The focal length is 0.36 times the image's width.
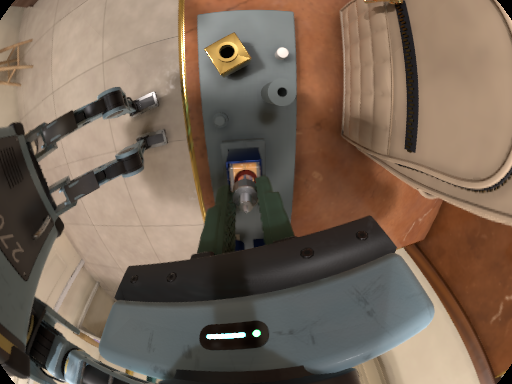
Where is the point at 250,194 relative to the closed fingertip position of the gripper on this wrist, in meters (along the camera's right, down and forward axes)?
(0.005, 0.003, -0.011)

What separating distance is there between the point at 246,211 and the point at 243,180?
0.03m

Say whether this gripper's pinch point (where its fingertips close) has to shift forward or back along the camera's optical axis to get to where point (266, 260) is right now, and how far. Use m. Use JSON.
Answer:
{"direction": "back", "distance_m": 0.093}

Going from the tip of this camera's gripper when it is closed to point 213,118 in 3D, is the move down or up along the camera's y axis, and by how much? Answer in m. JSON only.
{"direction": "up", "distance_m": 0.081}

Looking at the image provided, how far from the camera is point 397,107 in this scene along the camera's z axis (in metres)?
0.10

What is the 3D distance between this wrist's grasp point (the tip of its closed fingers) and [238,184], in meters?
0.01

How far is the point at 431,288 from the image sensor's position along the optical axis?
0.33 m

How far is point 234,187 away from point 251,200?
0.02 meters

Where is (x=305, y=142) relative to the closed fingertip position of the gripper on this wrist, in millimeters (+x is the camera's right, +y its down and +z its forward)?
(74, -64, 79)

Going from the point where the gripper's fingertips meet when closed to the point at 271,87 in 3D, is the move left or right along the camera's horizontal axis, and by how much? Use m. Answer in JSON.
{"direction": "right", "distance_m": 0.021}

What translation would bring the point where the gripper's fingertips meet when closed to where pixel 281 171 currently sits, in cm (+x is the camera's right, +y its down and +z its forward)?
(4.2, -2.6, 8.4)

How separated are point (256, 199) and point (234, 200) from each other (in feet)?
0.06

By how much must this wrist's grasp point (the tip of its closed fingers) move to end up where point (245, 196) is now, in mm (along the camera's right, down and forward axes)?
(1, 4, -17)

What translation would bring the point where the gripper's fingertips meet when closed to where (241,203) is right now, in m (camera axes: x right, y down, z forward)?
(-0.001, 0.009, -0.022)

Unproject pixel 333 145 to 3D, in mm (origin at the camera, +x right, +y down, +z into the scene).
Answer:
(107, -64, 235)

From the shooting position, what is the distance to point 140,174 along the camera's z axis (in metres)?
1.04

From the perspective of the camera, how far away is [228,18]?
0.14 metres

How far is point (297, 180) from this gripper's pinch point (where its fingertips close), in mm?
126

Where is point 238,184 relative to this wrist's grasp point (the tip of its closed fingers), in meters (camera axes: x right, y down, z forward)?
(-0.005, -0.005, -0.010)

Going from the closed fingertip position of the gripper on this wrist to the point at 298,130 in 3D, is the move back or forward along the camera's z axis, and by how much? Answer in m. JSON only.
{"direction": "forward", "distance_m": 0.071}
